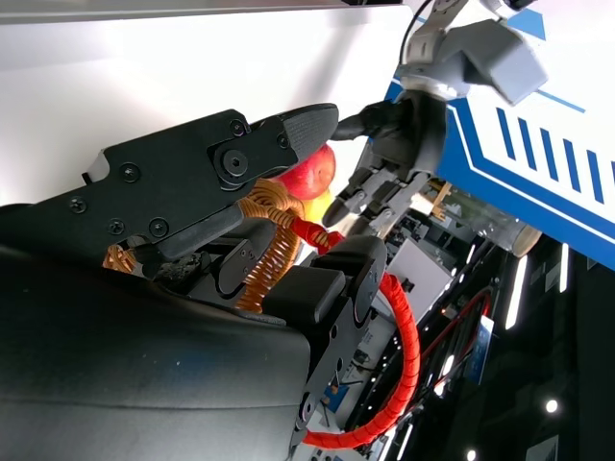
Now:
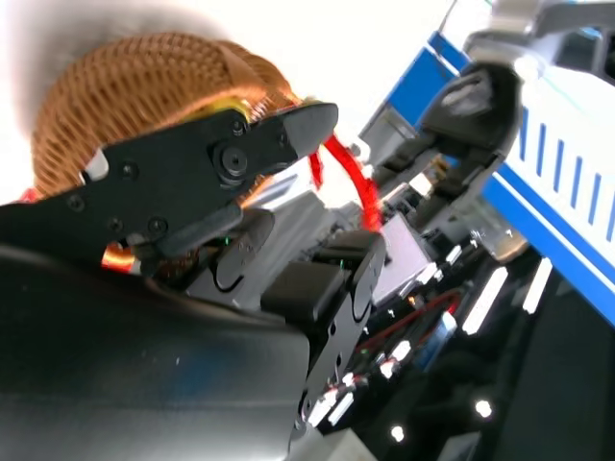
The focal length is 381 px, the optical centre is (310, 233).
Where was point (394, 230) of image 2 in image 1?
[408, 253]
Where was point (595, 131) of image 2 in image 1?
[574, 113]
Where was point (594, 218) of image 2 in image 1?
[602, 196]
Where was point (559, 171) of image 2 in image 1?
[552, 159]
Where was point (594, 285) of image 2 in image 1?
out of view
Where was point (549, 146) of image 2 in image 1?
[534, 138]
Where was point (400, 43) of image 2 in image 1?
[366, 96]
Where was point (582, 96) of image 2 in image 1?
[551, 85]
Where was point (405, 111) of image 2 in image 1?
hidden
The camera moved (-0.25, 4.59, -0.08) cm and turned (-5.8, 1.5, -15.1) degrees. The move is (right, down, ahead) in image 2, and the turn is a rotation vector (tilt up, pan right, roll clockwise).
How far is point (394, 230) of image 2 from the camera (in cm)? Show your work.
Match in image 1: (408, 253)
Lens distortion: small
Without the rotation = (408, 253) rotated by (5.8, -1.5, 15.1) degrees = (394, 238)
Parallax in y = 238 − 230 = 8 px, too small to triangulate
Depth by eye ≈ 188.4 cm
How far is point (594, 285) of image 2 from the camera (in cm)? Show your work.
Match in image 1: out of view, so can't triangulate
Depth by eye ≈ 121.7 cm
